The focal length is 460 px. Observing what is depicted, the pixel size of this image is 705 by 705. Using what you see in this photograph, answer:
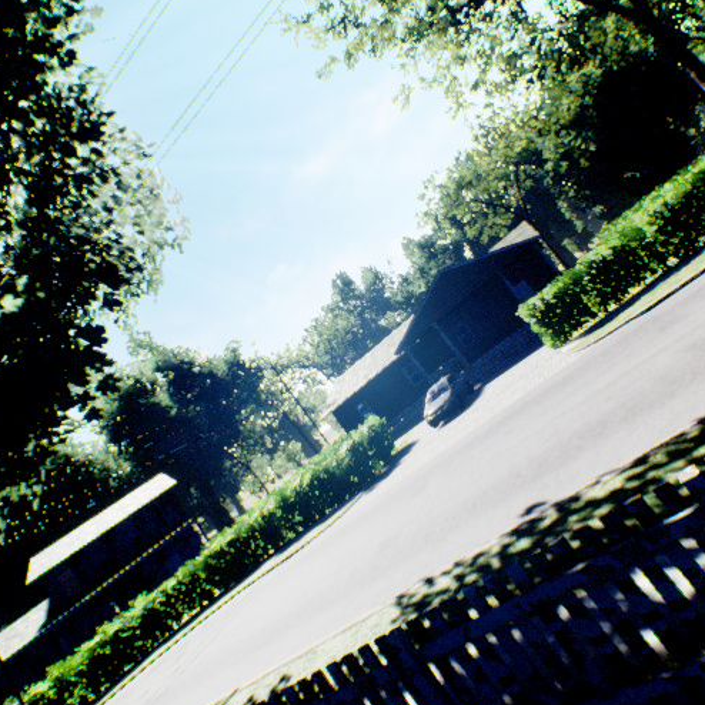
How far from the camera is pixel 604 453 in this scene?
725 centimetres

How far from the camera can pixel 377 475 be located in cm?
2286

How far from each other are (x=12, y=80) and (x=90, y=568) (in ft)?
126

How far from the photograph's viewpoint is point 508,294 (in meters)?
30.9

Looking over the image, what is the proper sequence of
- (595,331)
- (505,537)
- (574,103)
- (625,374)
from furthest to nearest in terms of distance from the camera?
(574,103) → (595,331) → (625,374) → (505,537)

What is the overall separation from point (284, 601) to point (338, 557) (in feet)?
6.32

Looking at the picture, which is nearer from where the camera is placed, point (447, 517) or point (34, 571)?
point (447, 517)

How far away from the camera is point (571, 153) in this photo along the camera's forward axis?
5285 centimetres

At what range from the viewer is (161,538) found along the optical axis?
37245 mm

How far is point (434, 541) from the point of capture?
9.28m

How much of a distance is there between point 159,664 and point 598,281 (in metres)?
22.7

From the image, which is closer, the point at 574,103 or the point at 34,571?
the point at 34,571

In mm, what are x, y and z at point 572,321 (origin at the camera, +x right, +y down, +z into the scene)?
(8916, -1292, 18034)

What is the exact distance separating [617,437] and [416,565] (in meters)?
4.29

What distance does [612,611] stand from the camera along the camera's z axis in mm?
3179

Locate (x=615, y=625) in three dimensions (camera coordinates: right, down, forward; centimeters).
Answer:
(178, 182, 319)

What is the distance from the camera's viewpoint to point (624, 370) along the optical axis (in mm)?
9973

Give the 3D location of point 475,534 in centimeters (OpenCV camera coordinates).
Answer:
(215, 310, 814)

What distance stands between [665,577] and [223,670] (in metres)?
12.2

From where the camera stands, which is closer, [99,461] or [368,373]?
[368,373]

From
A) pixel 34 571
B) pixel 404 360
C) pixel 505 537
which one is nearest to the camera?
pixel 505 537

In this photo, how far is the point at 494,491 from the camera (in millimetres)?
9270

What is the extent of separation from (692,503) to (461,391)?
1900 cm
